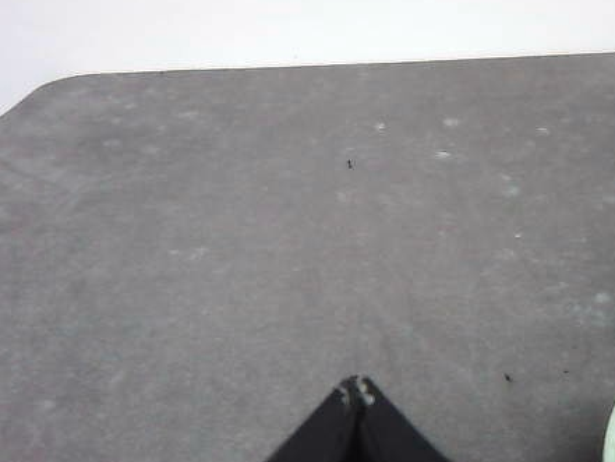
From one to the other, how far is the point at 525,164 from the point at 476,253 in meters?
0.14

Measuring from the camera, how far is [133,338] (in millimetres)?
349

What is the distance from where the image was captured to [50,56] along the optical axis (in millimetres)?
783

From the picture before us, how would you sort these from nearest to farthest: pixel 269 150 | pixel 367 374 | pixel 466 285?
pixel 367 374, pixel 466 285, pixel 269 150

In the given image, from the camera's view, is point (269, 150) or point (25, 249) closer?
point (25, 249)

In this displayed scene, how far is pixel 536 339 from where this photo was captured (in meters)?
0.32

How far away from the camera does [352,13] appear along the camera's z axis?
745 millimetres

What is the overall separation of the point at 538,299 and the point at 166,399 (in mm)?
206

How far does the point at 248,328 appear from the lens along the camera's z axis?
1.140 ft

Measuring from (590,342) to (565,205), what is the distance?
150 millimetres

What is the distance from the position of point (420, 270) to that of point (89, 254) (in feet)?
0.71

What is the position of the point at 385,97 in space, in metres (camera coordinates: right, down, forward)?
(0.082, -0.139, 0.666)

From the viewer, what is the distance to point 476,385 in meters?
0.29

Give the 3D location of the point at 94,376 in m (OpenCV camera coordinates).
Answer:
(-0.107, 0.073, 0.326)

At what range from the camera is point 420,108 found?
2.063 feet

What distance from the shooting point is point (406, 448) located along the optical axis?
0.312 ft

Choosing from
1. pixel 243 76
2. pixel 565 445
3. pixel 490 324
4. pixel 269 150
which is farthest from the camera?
pixel 243 76

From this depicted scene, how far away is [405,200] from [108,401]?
25.1 cm

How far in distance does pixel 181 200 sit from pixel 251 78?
0.30 meters

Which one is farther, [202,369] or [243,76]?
[243,76]

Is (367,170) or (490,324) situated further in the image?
(367,170)

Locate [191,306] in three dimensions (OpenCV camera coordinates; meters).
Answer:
(-0.067, 0.044, 0.371)

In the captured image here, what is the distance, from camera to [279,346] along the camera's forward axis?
0.33m
